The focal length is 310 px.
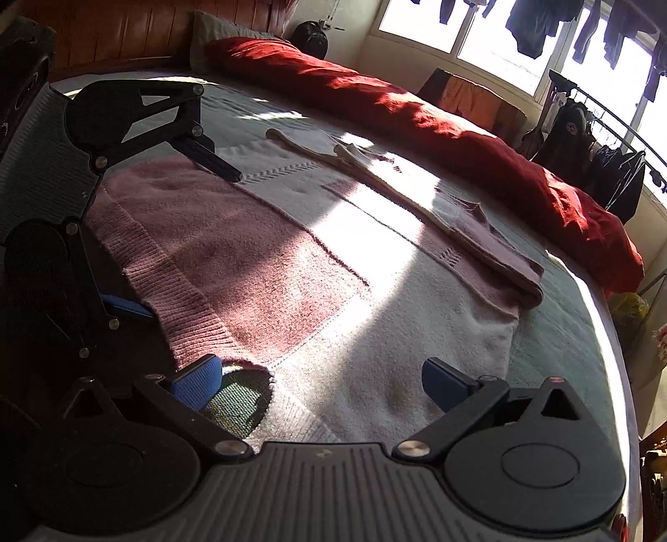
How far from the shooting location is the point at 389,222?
35.2cm

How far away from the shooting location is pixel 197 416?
68 millimetres

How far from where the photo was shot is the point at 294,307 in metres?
0.227

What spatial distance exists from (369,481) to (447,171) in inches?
32.12

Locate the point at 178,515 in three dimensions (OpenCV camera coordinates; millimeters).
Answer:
(-23, 37, 36)

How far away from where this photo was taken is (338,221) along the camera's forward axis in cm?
32.2

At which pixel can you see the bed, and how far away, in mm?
[563,346], 309 mm

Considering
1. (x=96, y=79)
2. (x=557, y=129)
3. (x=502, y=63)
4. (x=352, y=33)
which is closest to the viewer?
(x=96, y=79)

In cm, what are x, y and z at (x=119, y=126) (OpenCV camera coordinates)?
(-11.3, -8.8, 12.8)

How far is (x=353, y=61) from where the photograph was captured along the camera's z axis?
227.8 cm

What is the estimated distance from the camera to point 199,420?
0.216 feet

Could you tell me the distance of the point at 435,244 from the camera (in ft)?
1.157

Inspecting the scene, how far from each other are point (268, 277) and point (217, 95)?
2.490 ft

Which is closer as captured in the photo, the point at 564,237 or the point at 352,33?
the point at 564,237

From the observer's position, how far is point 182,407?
0.071m

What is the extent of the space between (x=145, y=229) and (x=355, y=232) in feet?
0.670

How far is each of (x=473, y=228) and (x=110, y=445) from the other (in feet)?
1.519

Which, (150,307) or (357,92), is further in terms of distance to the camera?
(357,92)
